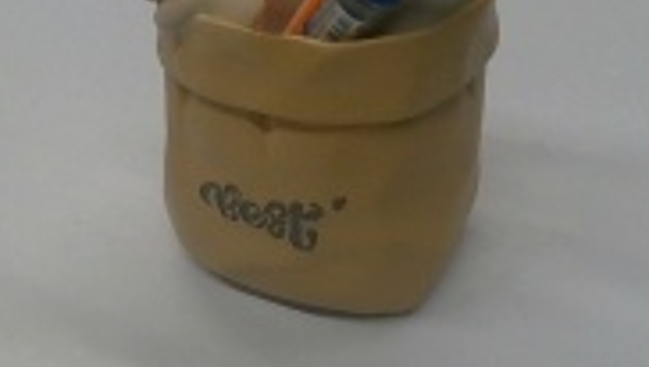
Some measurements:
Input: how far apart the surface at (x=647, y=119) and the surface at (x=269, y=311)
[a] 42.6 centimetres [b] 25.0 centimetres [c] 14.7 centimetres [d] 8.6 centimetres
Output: c
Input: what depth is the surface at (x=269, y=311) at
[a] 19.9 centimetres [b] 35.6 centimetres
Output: a
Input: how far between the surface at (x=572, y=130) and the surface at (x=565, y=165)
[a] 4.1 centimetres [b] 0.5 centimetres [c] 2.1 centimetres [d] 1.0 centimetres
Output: c
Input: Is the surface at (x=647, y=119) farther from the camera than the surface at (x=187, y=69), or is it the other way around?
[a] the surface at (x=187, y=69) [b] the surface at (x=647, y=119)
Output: b
